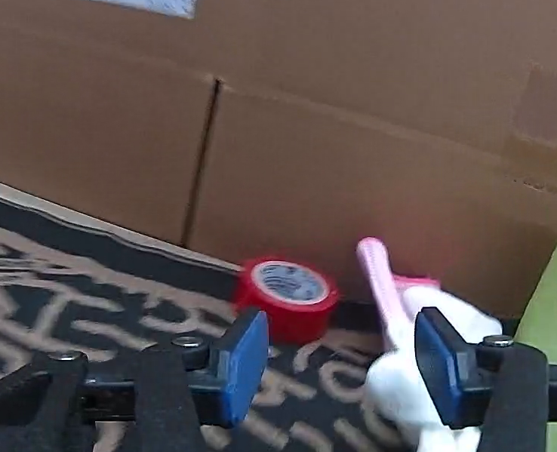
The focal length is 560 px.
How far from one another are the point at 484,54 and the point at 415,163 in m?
0.064

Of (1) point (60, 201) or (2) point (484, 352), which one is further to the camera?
(1) point (60, 201)

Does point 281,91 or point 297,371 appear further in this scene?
point 281,91

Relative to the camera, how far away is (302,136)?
268 millimetres

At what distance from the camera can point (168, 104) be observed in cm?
27.1

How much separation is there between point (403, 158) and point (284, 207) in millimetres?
66

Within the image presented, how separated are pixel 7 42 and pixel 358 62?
7.68 inches

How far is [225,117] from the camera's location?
0.270 meters

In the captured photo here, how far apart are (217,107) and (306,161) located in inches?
2.05

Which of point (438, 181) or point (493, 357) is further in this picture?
point (438, 181)

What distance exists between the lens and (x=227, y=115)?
269mm

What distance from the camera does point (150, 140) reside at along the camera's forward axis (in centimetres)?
28.2

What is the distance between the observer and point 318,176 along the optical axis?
27.6 cm

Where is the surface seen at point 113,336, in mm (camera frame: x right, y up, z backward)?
(-65, -44, -207)

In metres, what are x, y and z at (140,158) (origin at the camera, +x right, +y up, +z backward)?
(-0.074, 0.035, -0.287)

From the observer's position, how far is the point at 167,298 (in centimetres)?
23.8

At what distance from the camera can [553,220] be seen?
0.266m
